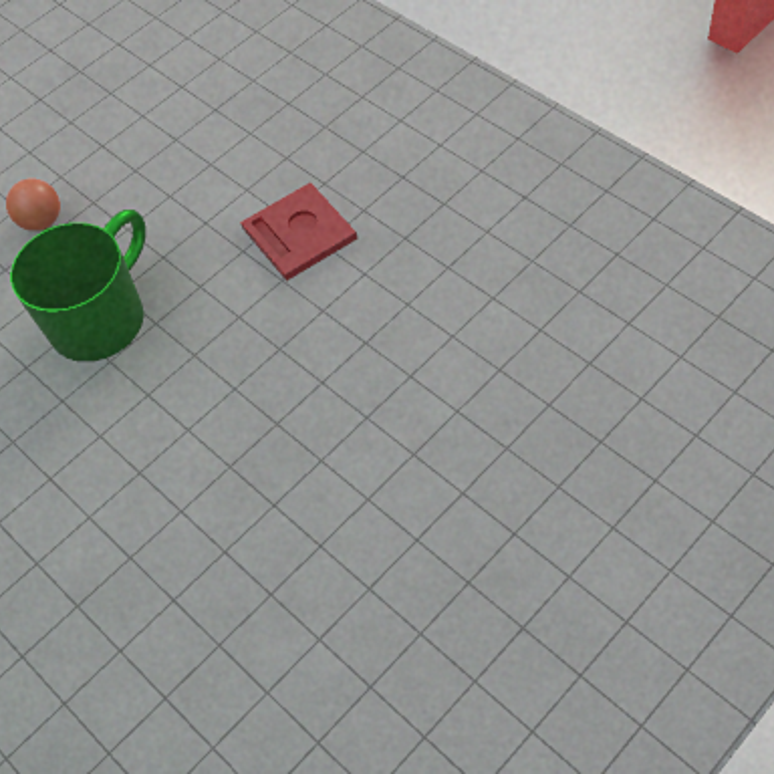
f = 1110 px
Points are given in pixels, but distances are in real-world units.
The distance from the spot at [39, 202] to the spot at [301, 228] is 19.8 cm.
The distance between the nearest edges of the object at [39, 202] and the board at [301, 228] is 14.2 cm.
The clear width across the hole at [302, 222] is 2.2 cm.
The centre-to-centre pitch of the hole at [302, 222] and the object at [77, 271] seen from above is 16.8 cm.
